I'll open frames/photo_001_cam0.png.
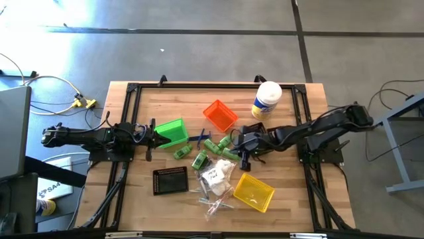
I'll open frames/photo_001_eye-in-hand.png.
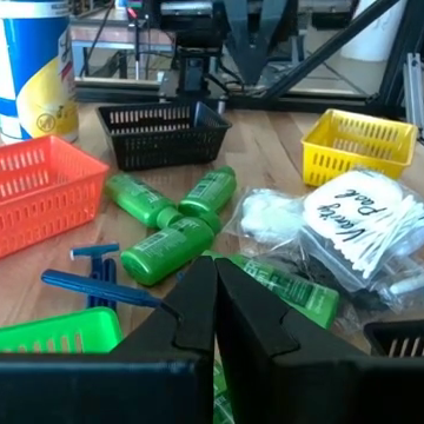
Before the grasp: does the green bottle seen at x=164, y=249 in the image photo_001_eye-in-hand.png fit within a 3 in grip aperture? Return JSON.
{"result": true}
